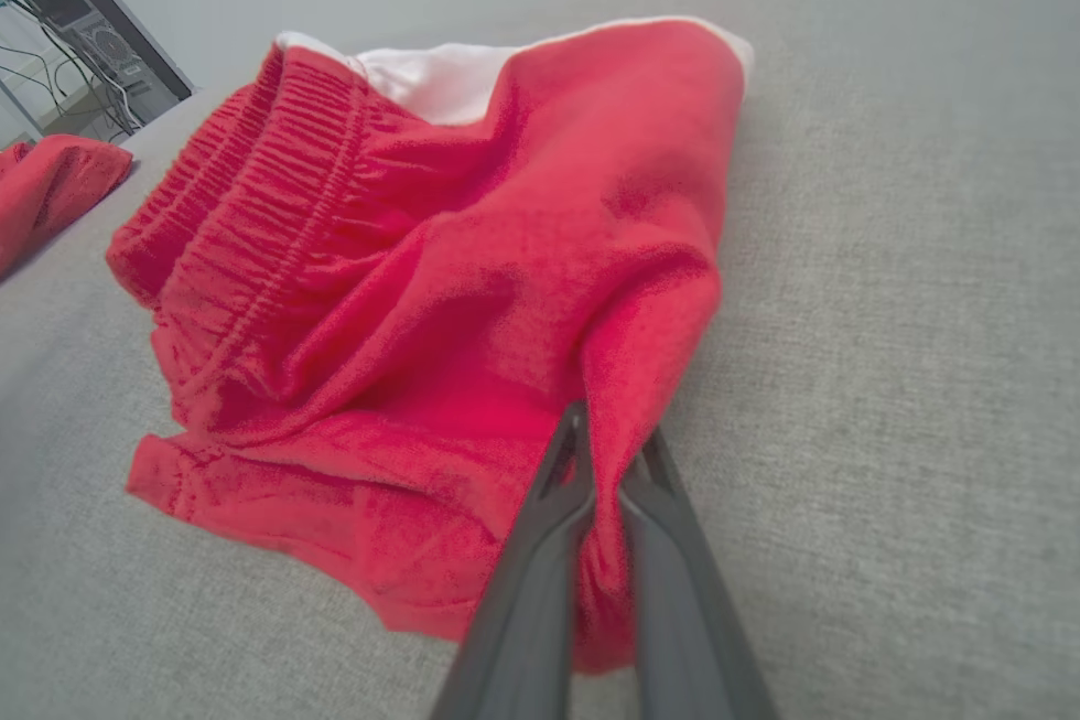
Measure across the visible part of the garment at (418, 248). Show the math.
True size ≈ 15.0 cm
Endpoints: (346, 583), (462, 46)
Size in the image = √((462 - 346)² + (583 - 46)²) = 549 px
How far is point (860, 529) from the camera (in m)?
0.10
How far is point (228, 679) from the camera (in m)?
0.12
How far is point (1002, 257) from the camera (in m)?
0.12
